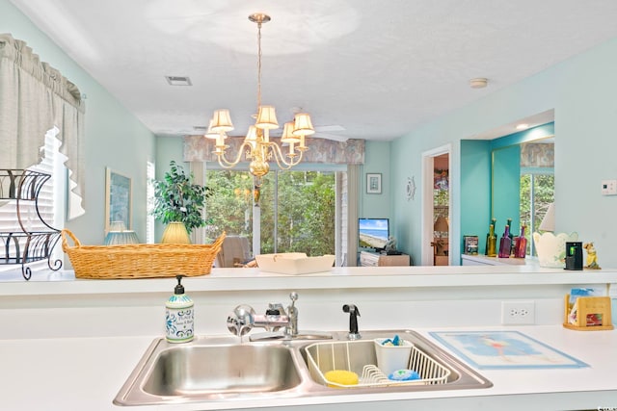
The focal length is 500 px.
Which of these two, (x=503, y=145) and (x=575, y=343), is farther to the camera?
(x=503, y=145)

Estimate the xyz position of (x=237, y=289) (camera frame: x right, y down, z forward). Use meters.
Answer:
(-0.24, 0.28, 1.69)

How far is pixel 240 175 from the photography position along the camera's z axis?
7.99m

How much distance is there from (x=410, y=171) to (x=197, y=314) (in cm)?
569

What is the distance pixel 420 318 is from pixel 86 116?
336cm

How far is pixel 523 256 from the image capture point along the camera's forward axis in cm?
466

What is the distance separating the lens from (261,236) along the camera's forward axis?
311 inches

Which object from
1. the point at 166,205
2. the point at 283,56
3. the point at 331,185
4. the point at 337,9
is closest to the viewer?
the point at 337,9

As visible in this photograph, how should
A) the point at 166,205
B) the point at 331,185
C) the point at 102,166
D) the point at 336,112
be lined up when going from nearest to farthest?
the point at 102,166, the point at 336,112, the point at 166,205, the point at 331,185

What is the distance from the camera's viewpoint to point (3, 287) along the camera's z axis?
1.59 metres

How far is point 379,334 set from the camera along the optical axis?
1.71 metres

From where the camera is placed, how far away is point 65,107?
3283 mm

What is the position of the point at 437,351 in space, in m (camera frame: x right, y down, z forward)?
(0.39, 0.44, 1.52)

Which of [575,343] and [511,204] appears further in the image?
[511,204]

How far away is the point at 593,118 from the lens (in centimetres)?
345

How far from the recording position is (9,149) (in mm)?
2486

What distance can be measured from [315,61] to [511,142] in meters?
2.45

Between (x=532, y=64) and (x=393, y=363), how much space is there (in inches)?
121

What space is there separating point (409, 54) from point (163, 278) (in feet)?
8.64

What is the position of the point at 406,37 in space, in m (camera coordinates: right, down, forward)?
(0.63, -1.09, 3.26)

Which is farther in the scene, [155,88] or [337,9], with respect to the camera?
[155,88]

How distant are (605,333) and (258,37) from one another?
250 centimetres

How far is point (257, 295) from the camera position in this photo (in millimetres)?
1749
